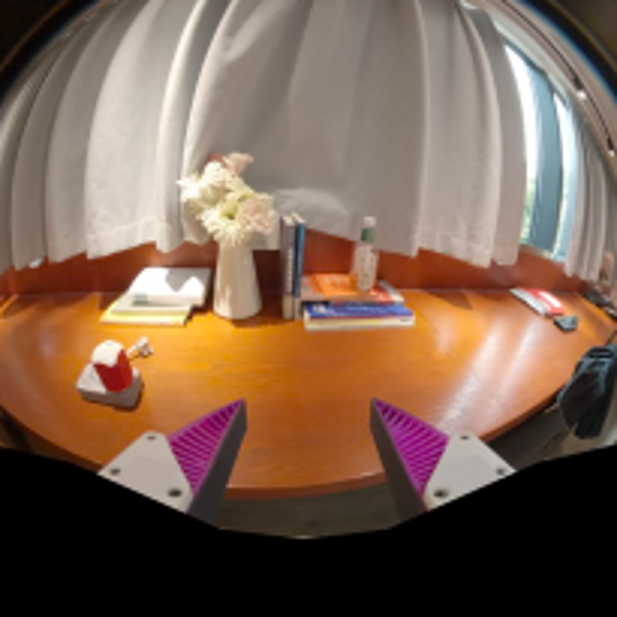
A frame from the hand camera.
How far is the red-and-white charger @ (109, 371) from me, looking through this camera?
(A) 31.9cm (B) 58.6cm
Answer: (A)
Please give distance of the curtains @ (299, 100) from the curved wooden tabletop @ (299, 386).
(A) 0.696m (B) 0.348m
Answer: (A)
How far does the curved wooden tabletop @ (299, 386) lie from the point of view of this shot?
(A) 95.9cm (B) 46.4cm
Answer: (B)
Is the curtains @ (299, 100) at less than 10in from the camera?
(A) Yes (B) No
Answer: (B)
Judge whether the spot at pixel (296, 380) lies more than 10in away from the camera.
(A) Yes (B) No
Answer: (A)
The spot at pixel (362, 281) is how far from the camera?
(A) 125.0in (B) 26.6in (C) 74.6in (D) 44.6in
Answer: (B)
